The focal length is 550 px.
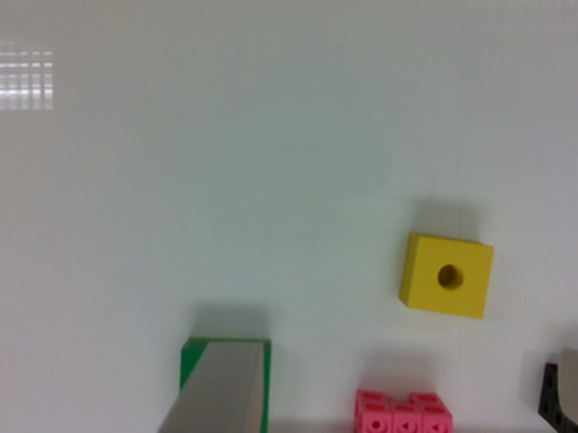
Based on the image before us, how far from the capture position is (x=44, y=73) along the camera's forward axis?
1.283 feet

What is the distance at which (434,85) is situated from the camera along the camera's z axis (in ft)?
1.279

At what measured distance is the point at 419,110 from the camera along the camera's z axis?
0.390 metres

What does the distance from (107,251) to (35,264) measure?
51 mm

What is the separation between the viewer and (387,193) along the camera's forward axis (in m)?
0.391

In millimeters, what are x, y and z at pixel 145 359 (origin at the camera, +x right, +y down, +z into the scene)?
(-102, 102, 393)

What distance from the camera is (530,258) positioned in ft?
1.285

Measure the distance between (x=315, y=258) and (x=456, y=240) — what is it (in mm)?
96

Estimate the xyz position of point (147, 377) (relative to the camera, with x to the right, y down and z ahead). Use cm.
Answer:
(-10.1, 11.5, 39.4)

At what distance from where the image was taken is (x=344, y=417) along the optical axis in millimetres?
394

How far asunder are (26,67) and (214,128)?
0.138 meters

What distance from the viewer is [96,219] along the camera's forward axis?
39.2 cm

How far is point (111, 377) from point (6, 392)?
0.075 meters

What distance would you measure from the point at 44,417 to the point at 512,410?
330 mm

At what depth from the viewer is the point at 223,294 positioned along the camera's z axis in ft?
1.286

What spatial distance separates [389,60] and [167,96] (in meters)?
0.158

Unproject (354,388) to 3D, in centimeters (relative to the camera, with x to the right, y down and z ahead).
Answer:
(4.6, 12.3, 39.4)

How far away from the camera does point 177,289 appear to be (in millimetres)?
392
